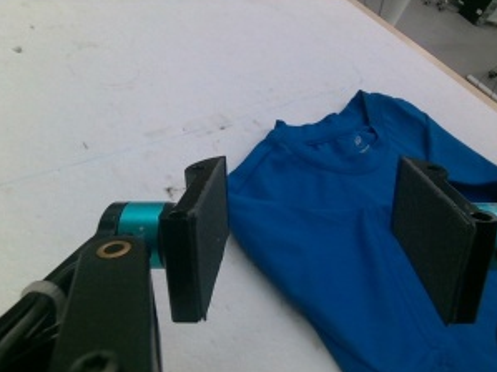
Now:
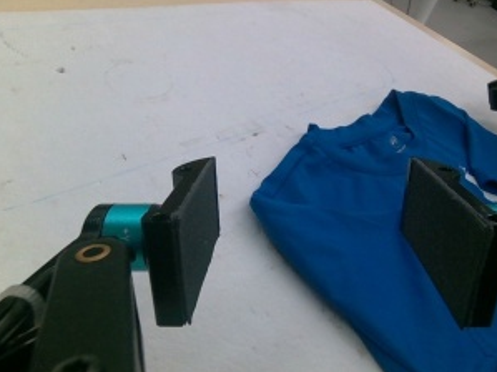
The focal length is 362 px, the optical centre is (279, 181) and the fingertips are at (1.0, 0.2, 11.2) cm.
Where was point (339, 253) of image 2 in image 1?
[300, 249]
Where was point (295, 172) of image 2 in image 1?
[261, 168]
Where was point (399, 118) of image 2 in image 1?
[365, 119]
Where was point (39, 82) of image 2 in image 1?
out of view
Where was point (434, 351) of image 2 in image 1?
[385, 343]
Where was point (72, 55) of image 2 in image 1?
[30, 34]
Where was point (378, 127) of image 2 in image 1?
[343, 126]
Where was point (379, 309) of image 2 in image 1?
[336, 304]
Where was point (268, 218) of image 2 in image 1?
[232, 213]
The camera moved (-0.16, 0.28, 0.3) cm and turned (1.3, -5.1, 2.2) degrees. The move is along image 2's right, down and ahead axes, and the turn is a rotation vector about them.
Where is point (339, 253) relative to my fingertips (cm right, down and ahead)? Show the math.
Match in image 1: (300, 249)
Lens distortion: small
With the camera's turn undone = (300, 249) rotated by (-1.3, 5.1, -2.2) degrees = (336, 257)
Parallax in y = 257 - 253 = 4 px, too small to triangulate
Depth ≈ 20.6 cm
Right of the camera = (x - centre x) * depth / focal length = (339 - 279) * 20.6 / 362 = 3.4 cm
Down from the camera = (y - centre y) * depth / focal length = (253 - 181) * 20.6 / 362 = 4.1 cm
From the fingertips = (right, down, depth) - fingertips = (3.4, 4.1, 20.6) - (1.0, 0.2, 11.2) = (2.4, 3.9, 9.4) cm
Between the fingers? no
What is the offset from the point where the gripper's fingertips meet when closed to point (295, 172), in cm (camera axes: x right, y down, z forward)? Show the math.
Match in image 1: (261, 168)
Lens distortion: small
With the camera's turn undone = (261, 168) rotated by (-1.3, 5.1, -2.2) degrees = (293, 176)
Parallax in y = 176 - 172 = 4 px, too small to triangulate
Depth ≈ 25.0 cm
Right of the camera = (x - centre x) * depth / focal length = (295 - 279) * 25.0 / 362 = 1.1 cm
Down from the camera = (y - centre y) * depth / focal length = (172 - 181) * 25.0 / 362 = -0.6 cm
From the fingertips = (right, down, depth) - fingertips = (1.1, -0.6, 25.0) - (1.0, 0.2, 11.2) = (0.1, -0.8, 13.8) cm
Between the fingers? no
